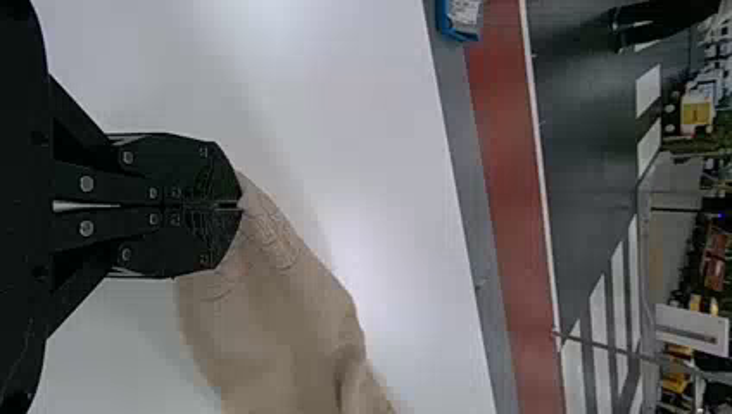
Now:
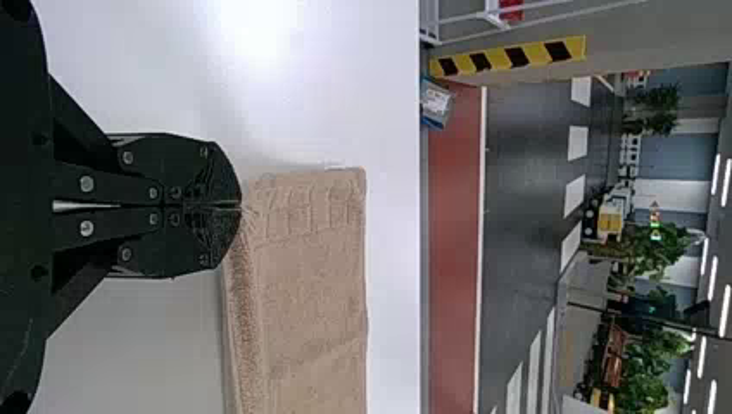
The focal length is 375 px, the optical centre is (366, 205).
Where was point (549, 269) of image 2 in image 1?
[625, 177]
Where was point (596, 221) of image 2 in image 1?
[679, 115]
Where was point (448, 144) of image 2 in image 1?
[487, 56]
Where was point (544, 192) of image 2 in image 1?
[610, 94]
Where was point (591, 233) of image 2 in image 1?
[673, 130]
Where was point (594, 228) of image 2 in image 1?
[677, 123]
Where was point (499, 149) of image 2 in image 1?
[549, 52]
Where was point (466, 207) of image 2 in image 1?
[518, 122]
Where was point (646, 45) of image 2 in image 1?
out of view
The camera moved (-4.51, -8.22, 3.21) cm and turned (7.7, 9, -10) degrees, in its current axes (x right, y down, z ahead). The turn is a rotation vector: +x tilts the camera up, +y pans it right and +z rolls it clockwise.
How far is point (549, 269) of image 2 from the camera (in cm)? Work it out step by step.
Same point in image 1: (625, 177)
Lens distortion: small
With the camera's turn undone = (625, 177) rotated by (-7.7, -9, 10) degrees = (544, 264)
Parallax in x = 544 - 549 = -5 px, too small to triangulate
Depth by eye ~ 548.1 cm
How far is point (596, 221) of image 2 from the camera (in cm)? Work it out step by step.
Same point in image 1: (679, 115)
Lens distortion: small
With the camera's turn undone = (679, 115) rotated by (-7.7, -9, 10) degrees = (592, 217)
Parallax in x = 592 - 596 = -4 px, too small to triangulate
Depth by eye ~ 774.9 cm
